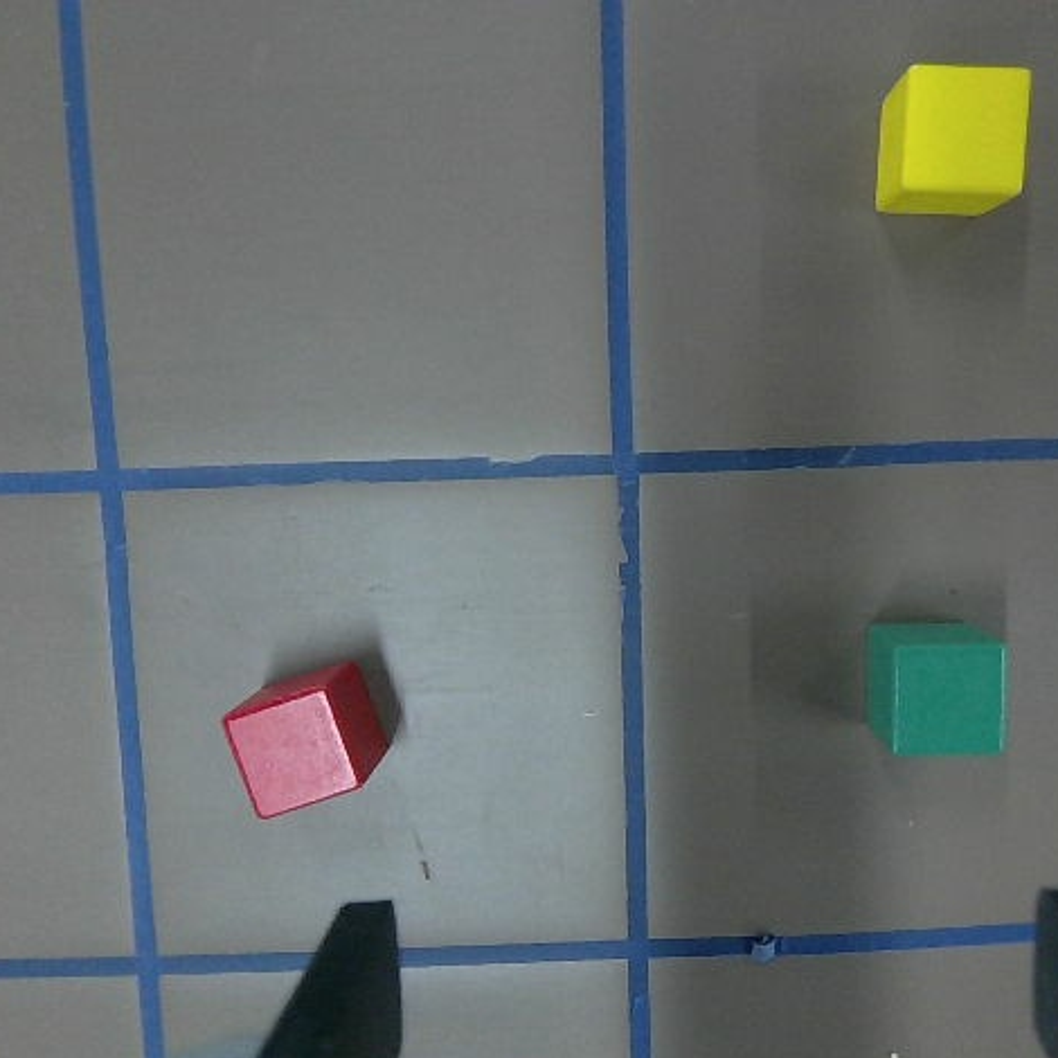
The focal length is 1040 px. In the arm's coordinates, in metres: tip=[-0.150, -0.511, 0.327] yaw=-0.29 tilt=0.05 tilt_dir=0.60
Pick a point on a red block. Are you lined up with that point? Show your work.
Red block: at (309, 741)
Spot straight below the gripper: (636, 614)
Gap right in the image ≈ -0.141 m
Gap up in the image ≈ -0.043 m
Image right, in the arm's axes = (cos(yaw), sin(yaw)) = (cos(-0.29), sin(-0.29)) = (0.958, -0.286)
Image up, in the arm's axes = (-sin(yaw), cos(yaw)) = (0.286, 0.958)
Move = gap right · image right + gap up · image up = -0.141 · (0.958, -0.286) + (-0.043) · (0.286, 0.958) = (-0.147, -0.001) m
Target = tip + move = (-0.150, -0.511) + (-0.147, -0.001) = (-0.297, -0.512) m
Distance to move = √((-0.147)² + (-0.001)²) = 0.147 m
Lined up (within 0.02 m)? 0.147 ≥ 0.02, so no
